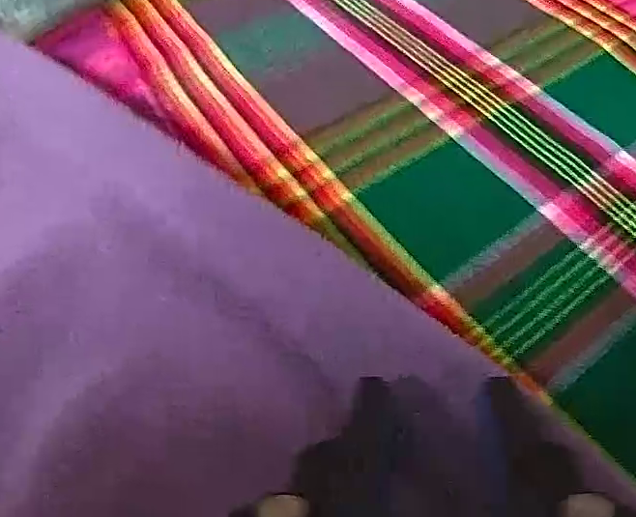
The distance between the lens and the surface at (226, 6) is 23.6 cm.
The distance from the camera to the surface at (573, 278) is 14.4 cm.
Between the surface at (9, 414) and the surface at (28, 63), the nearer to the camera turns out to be the surface at (9, 414).
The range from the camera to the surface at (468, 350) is 12.4 cm.
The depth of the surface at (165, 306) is 15.4 cm.
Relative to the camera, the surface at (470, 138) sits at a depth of 17.6 cm.
